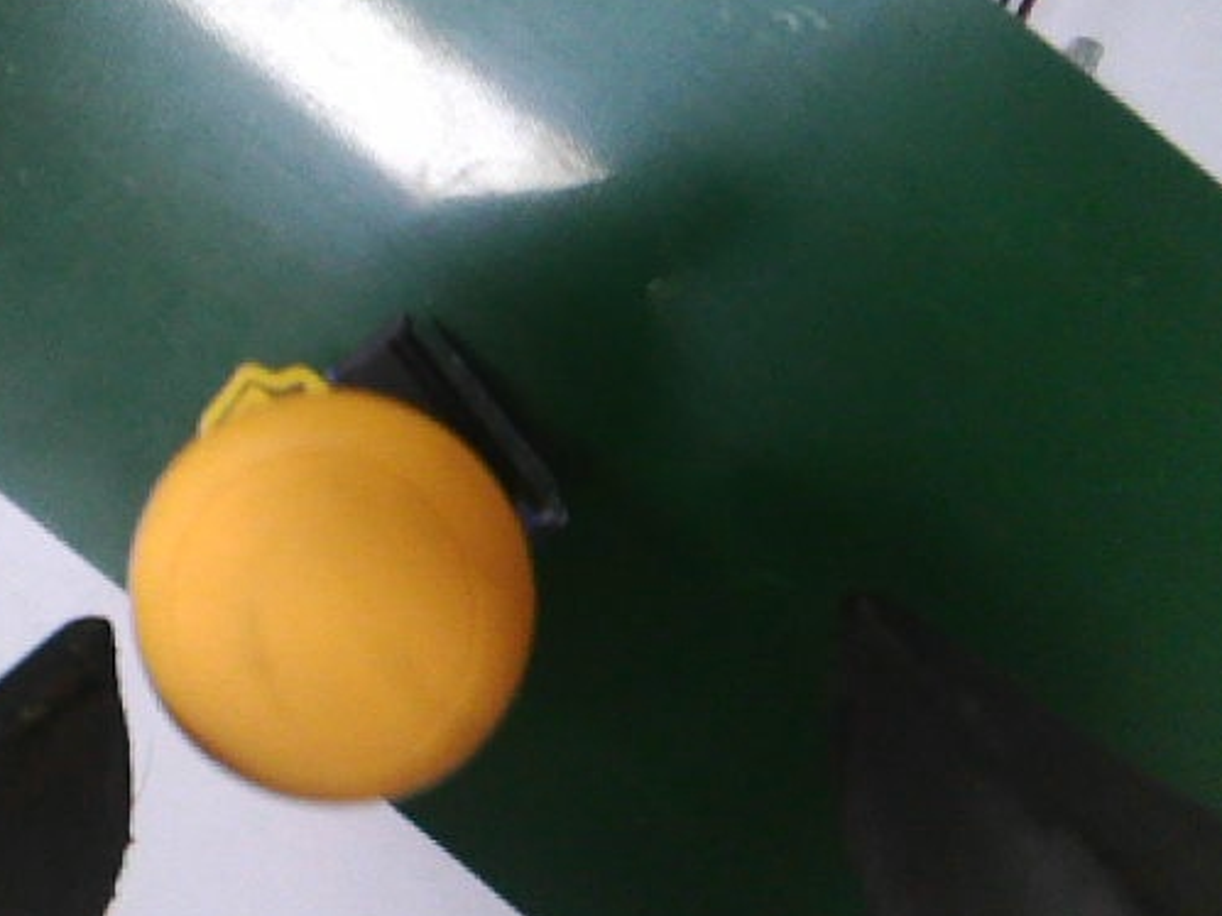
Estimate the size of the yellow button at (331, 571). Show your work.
True size ≈ 3.7 cm
Edges: (331, 393), (331, 797)
Size in the image = 797 − 393 = 404 px
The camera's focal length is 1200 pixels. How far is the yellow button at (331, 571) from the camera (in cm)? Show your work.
Depth = focal length × true size ÷ size in the image = 1200 × 3.7 ÷ 404 = 11.0 cm
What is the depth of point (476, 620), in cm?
11.1
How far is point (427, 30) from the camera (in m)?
0.177
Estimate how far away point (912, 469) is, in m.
0.178
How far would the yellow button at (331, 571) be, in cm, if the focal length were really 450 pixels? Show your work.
Depth = focal length × true size ÷ size in the image = 450 × 3.7 ÷ 404 = 4.1 cm
